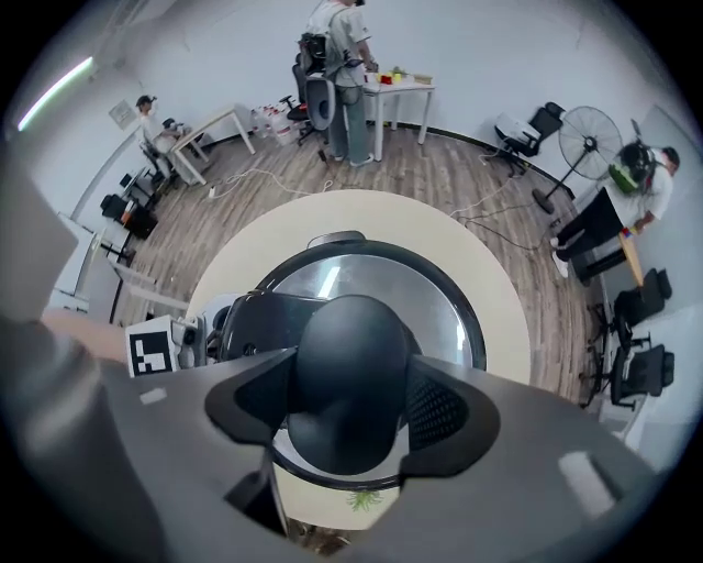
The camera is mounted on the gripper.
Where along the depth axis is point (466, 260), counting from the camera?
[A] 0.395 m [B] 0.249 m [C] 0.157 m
[A] 0.395 m
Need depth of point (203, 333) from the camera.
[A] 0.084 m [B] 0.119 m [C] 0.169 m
[C] 0.169 m
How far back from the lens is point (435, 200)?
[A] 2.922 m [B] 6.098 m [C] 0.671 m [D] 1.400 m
[D] 1.400 m
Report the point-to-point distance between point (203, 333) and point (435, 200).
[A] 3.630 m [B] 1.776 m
[B] 1.776 m
